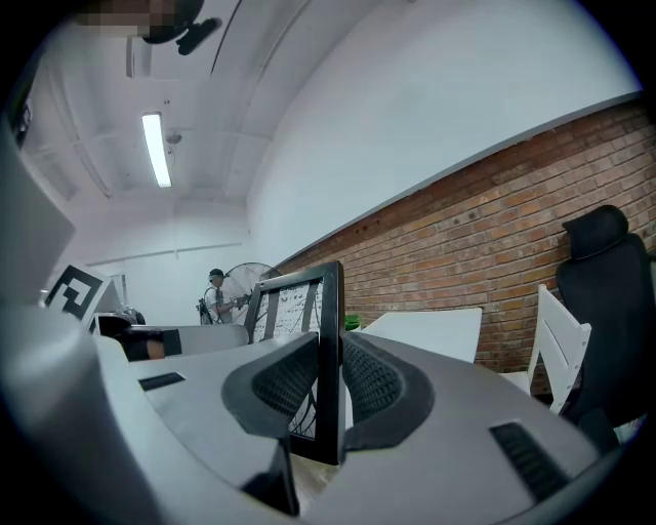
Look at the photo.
Going straight from the table at (x=436, y=329) to pixel (x=418, y=261) covers 391 mm.
Given pixel (x=418, y=261) and the table at (x=436, y=329), the farther one from the lens is pixel (x=418, y=261).
From the camera's viewpoint, the closer of pixel (x=317, y=386) and pixel (x=222, y=270) is pixel (x=317, y=386).
Between pixel (x=290, y=287) and pixel (x=317, y=386), the distance is 87 mm.
The distance from pixel (x=222, y=270) to pixel (x=332, y=196) is 2591 mm.
Seen from the camera, pixel (x=332, y=196) lies at a depth of 1090 mm.
